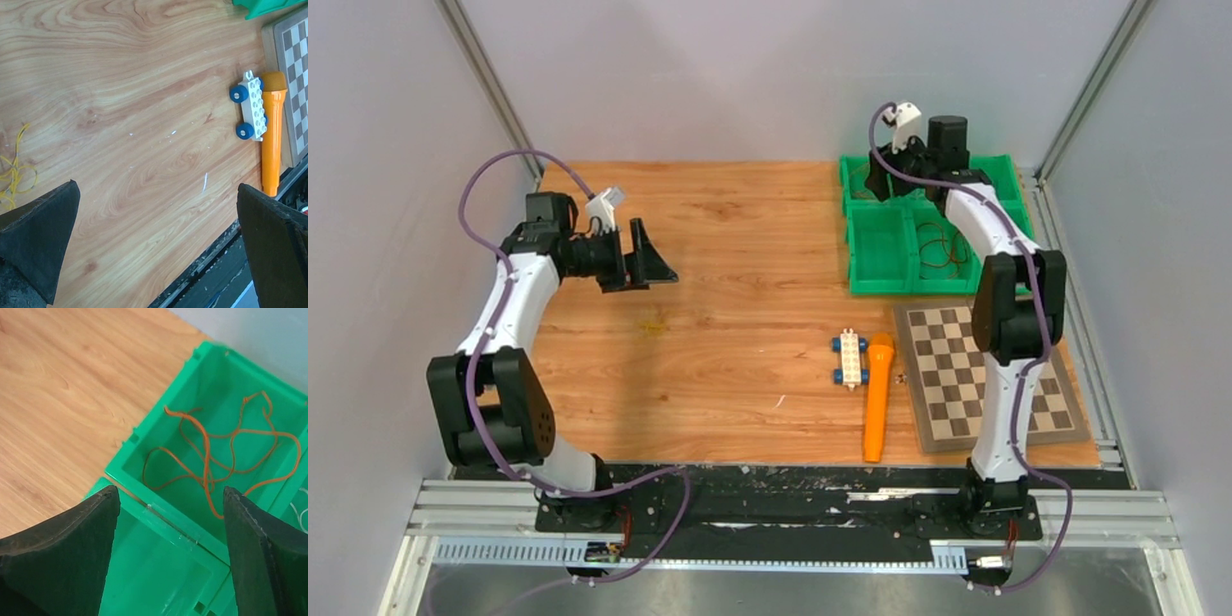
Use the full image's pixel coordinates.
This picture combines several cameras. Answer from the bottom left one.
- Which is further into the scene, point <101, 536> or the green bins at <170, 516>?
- The green bins at <170, 516>.
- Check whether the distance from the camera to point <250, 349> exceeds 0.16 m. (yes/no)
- Yes.
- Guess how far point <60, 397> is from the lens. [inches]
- Approximately 12.5 in.
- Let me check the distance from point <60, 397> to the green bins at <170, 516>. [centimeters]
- Approximately 19.7 cm.
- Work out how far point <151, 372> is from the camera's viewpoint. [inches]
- Approximately 12.4 in.
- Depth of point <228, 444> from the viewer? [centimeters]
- Approximately 29.0 cm.
